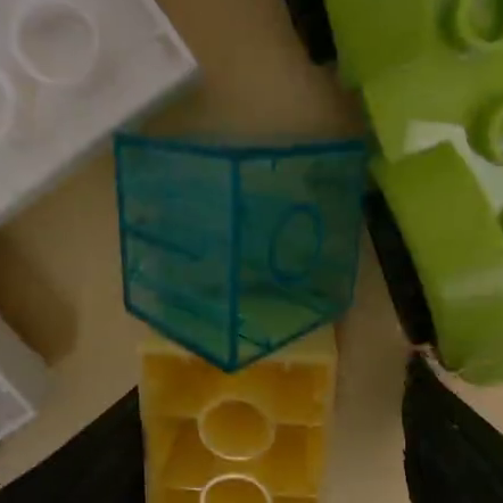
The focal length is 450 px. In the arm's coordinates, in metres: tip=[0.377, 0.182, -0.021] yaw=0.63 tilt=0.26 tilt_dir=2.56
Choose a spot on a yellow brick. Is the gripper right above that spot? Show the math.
Yellow brick: at (238, 434)
Spot straight below the gripper: (286, 395)
Gap right in the image: about -0.006 m
Gap up in the image: about 0.006 m (as if seen from straight overhead; perspective puts the point's pixel below the landing spot)
Image right, in the arm's axes = (cos(yaw), sin(yaw)) = (cos(0.63), sin(0.63)) = (0.808, 0.589)
Image up, in the arm's axes = (-sin(yaw), cos(yaw)) = (-0.589, 0.808)
Move = gap right * image right + gap up * image up = -0.006 * (0.808, 0.589) + 0.006 * (-0.589, 0.808) = (-0.008, 0.001) m
Goal = tip + move = (0.377, 0.182) + (-0.008, 0.001) = (0.369, 0.183) m
Length of the move = sqrt((-0.008)^2 + 0.001^2) = 0.008 m
Lined up (within 0.02 m)? 0.008 < 0.02, so yes
